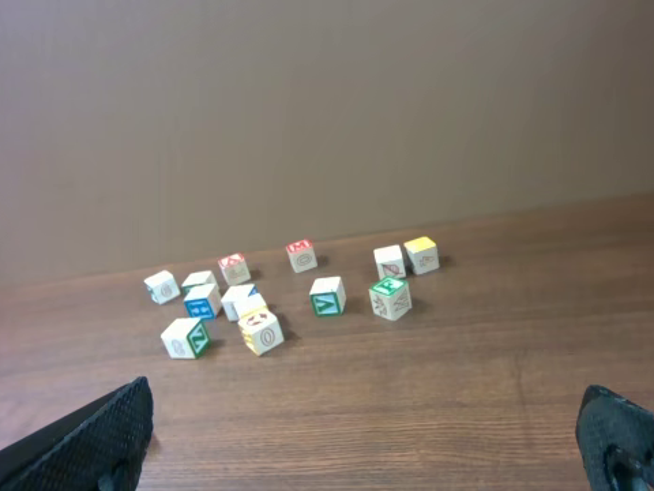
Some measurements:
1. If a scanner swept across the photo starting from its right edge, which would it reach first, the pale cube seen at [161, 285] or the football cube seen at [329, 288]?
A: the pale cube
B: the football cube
B
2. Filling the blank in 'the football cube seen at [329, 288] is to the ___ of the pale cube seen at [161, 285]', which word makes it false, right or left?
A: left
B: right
A
